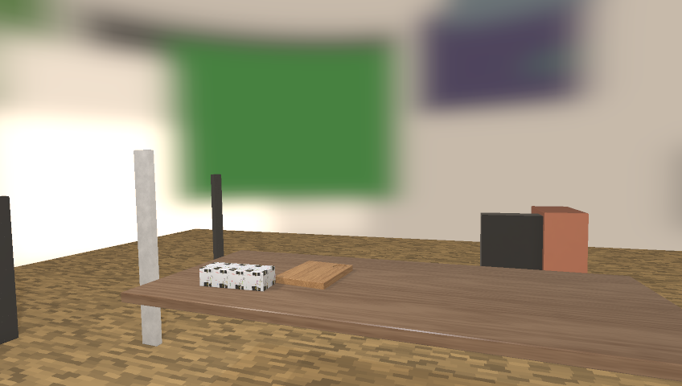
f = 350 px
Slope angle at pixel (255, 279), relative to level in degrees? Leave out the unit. 90
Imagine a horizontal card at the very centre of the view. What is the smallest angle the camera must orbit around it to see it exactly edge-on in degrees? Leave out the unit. 3
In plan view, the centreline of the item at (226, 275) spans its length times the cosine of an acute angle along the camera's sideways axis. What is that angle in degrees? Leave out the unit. 16
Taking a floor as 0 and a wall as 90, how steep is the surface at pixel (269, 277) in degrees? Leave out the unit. 90
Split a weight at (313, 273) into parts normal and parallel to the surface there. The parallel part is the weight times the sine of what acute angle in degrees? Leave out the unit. 0
